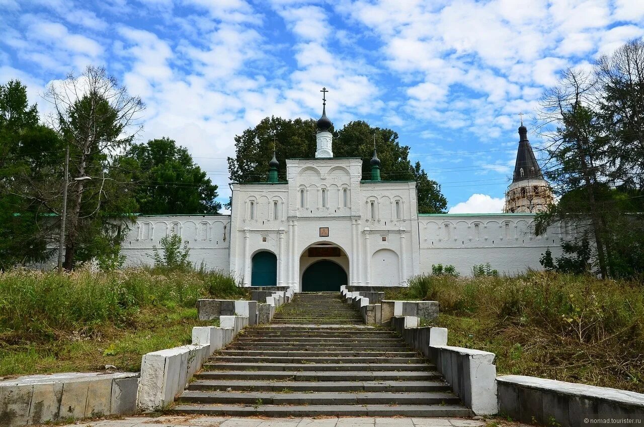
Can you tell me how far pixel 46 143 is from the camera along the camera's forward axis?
26.8 metres

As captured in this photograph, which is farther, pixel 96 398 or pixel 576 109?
pixel 576 109

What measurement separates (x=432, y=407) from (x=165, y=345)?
14.5 ft

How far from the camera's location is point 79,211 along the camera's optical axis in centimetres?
2356

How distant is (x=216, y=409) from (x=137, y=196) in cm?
3123

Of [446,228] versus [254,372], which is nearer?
[254,372]

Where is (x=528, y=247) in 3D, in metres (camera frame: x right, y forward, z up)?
(12.89, 28.98, -2.16)

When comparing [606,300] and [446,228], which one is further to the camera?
[446,228]

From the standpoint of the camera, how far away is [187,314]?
11.6m

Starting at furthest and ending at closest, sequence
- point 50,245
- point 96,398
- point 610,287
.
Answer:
point 50,245, point 610,287, point 96,398

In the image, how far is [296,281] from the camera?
27.5 metres

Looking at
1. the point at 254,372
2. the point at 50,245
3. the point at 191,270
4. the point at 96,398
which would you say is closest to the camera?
the point at 96,398

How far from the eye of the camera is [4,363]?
7.06 m

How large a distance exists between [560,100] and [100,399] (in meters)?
23.4

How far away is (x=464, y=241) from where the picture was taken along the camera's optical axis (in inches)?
1147

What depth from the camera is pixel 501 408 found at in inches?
231

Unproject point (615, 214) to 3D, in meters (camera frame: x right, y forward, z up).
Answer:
(13.32, 21.05, -0.03)

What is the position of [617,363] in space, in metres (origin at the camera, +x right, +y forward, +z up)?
(4.00, 6.29, -2.04)

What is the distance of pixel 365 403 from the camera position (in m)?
6.45

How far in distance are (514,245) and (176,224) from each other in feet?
70.4

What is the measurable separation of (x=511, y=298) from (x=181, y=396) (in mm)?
6841

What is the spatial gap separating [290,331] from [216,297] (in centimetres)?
595

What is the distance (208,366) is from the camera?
7.75 m
